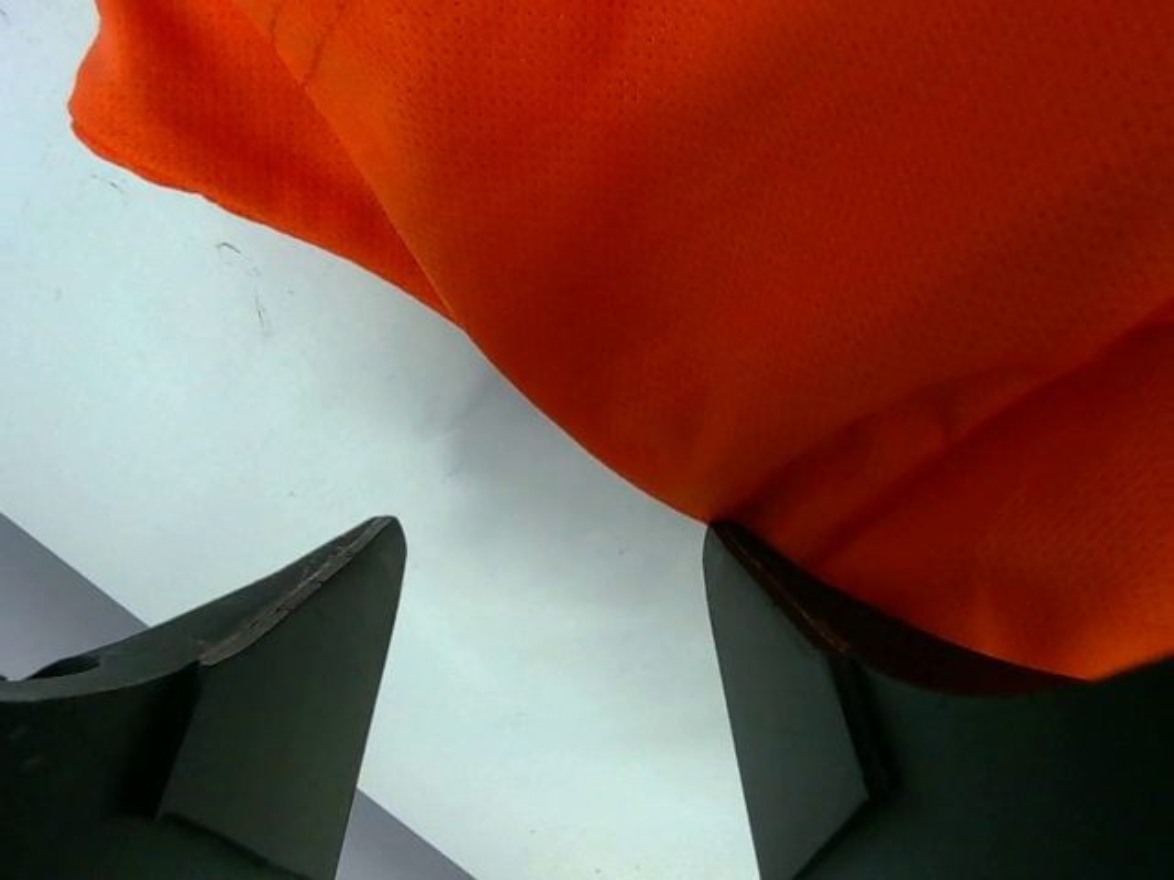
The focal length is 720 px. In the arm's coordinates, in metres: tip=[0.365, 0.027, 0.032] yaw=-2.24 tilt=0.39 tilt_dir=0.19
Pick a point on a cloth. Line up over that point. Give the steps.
Cloth: pixel (826, 261)
Spot straight below the gripper: (576, 486)
Offset right in the picture ≈ 0.042 m
Offset up in the picture ≈ 0.064 m
Picture right, in the arm's axes = (cos(yaw), sin(yaw)) = (cos(-2.24), sin(-2.24)) = (-0.620, -0.784)
Picture up, in the arm's axes = (-sin(yaw), cos(yaw)) = (0.784, -0.620)
Move = offset right · picture right + offset up · picture up = 0.042 · (-0.620, -0.784) + 0.064 · (0.784, -0.620) = (0.024, -0.073) m
Goal = tip + move = (0.365, 0.027) + (0.024, -0.073) = (0.389, -0.046) m
Length of the move = √(0.024² + (-0.073)²) = 0.077 m
Lined up already (within 0.02 m)? 0.077 ≥ 0.02, so no
